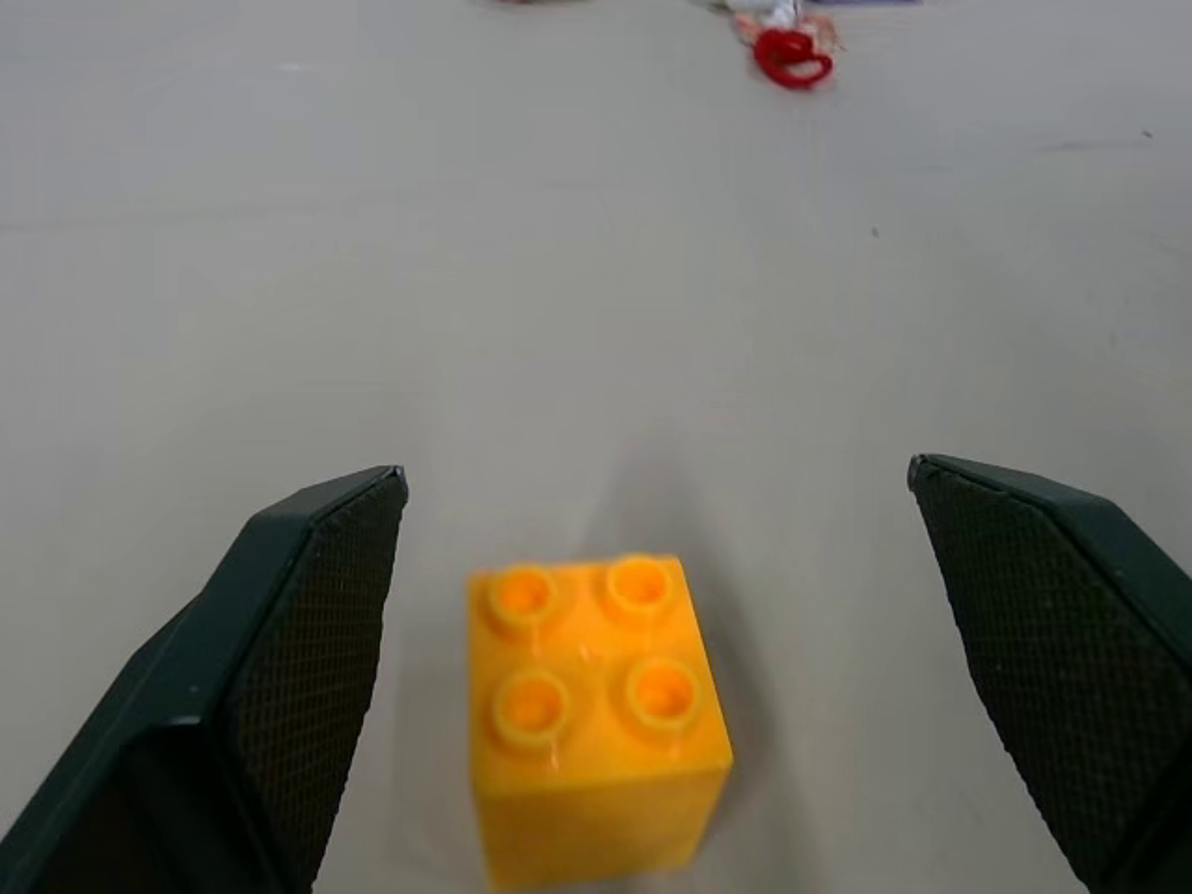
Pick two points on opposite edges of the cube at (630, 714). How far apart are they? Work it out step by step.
Real size ≈ 3.3 cm
Opposite edges: (470, 734), (720, 703)
Size in pixels = √((720 - 470)² + (734 - 703)²) = 252 px
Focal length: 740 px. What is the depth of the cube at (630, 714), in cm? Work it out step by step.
Depth = focal length · real size / size in pixels = 740 · 3.3 / 252 = 9.7 cm
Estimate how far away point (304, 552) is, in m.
0.07
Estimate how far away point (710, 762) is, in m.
0.09
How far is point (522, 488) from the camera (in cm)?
16.6
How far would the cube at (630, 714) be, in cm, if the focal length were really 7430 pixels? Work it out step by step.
Depth = focal length · real size / size in pixels = 7430 · 3.3 / 252 = 97.3 cm
